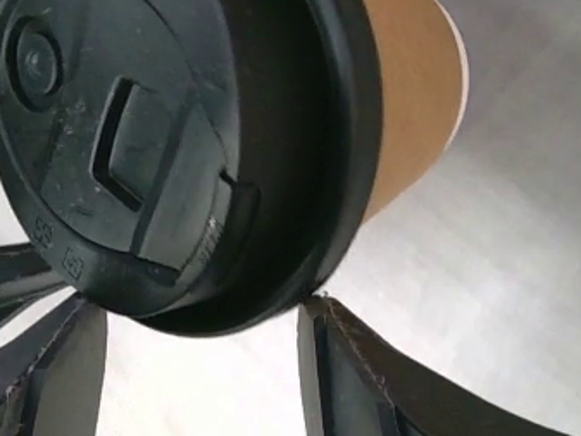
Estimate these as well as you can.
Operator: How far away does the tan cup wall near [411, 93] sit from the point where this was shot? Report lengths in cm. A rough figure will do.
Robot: About 14 centimeters.
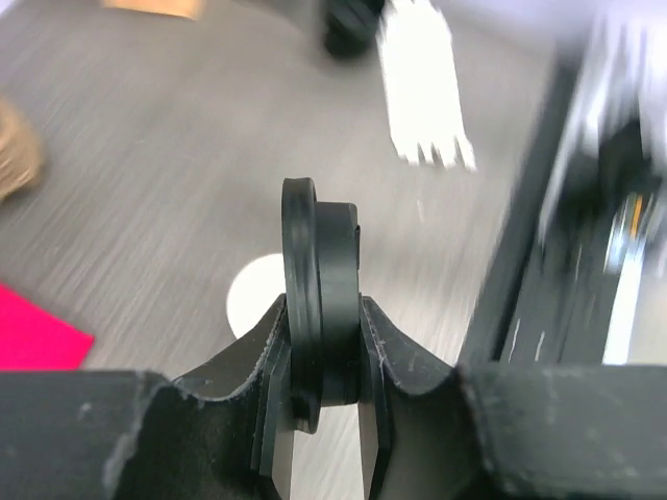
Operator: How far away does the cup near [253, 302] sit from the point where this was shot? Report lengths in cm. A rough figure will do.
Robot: About 34 centimeters.
